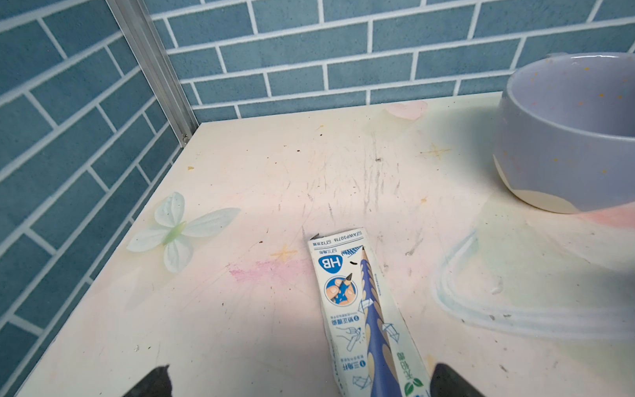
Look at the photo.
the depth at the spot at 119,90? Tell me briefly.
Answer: About 34.1 cm.
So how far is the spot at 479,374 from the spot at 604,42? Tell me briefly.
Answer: roughly 42.3 cm
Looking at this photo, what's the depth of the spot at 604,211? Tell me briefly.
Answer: Estimated at 22.2 cm.
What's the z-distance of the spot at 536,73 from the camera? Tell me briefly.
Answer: About 22.9 cm from the camera.
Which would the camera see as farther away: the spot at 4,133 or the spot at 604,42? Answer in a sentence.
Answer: The spot at 604,42 lies farther out.
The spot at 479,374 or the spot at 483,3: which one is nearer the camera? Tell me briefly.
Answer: Should be the spot at 479,374.
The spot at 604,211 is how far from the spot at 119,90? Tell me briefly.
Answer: Estimated: 52.1 cm.
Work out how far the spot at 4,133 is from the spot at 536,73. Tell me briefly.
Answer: Straight line: 45.0 cm.
